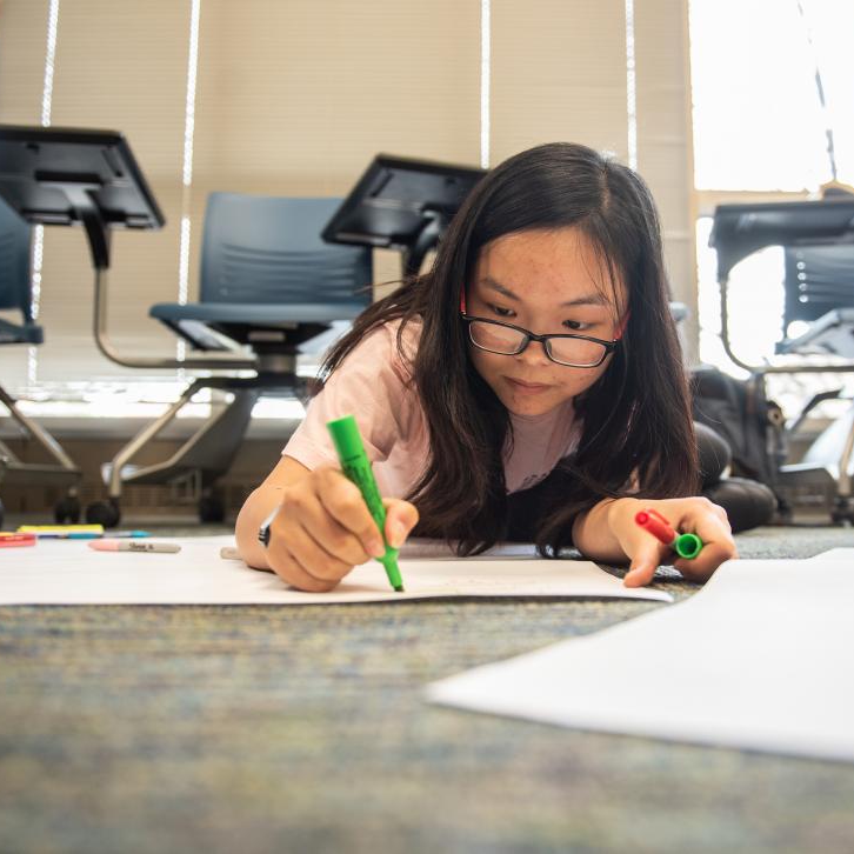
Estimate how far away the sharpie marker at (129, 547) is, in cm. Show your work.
Edges: (88, 544), (180, 548)
Actual span parallel to the image plane ≈ 9.6 cm
Span in the image = √((180 - 88)² + (548 - 544)²) = 92 px
Focal length ≈ 820 px
Distance from the camera = focal length · actual span / span in the image = 820 · 9.6 / 92 = 85.6 cm
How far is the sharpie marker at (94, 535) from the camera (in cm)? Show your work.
Edges: (35, 534), (153, 535)
Actual span parallel to the image plane ≈ 15.4 cm
Span in the image = √((153 - 35)² + (535 - 534)²) = 118 px
Distance from the camera = focal length · actual span / span in the image = 820 · 15.4 / 118 = 107.0 cm
